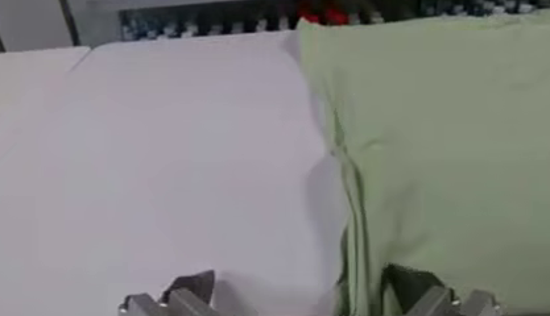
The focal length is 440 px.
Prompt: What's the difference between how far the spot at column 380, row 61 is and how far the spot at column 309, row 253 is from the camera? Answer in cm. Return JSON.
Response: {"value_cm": 22.6}

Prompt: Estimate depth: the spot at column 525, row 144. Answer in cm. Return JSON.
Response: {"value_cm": 33.1}

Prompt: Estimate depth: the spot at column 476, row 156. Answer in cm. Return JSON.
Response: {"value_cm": 32.3}

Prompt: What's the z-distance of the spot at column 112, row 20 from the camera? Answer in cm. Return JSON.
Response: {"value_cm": 141.9}

